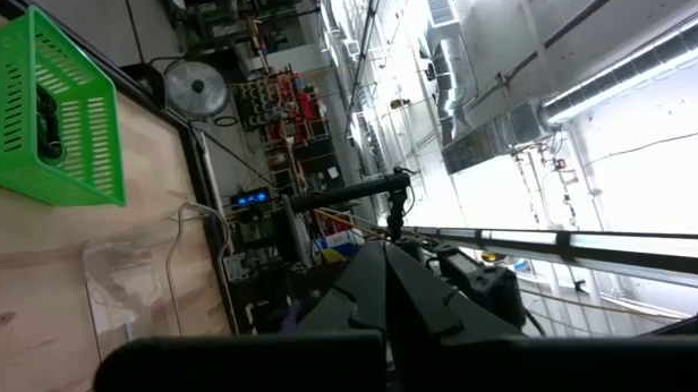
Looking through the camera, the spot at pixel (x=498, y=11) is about 306.7 cm away.
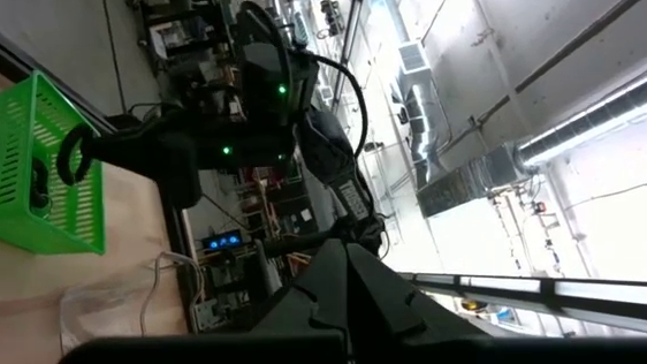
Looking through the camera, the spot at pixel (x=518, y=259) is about 297.8 cm away.
